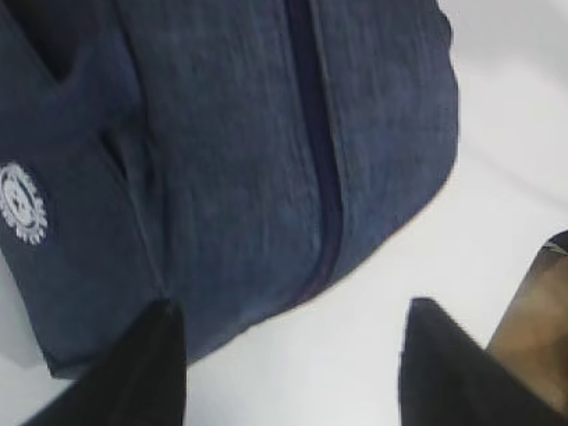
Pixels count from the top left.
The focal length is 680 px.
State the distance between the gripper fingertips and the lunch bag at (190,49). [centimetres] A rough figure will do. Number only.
8
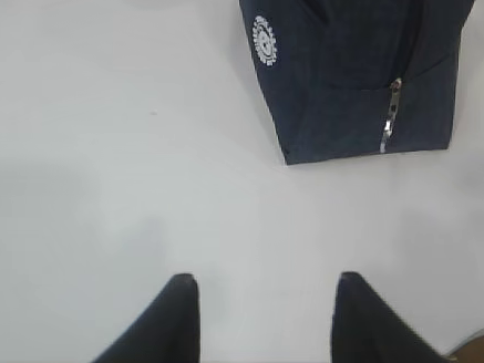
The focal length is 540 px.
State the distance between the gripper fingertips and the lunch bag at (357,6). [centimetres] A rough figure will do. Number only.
25
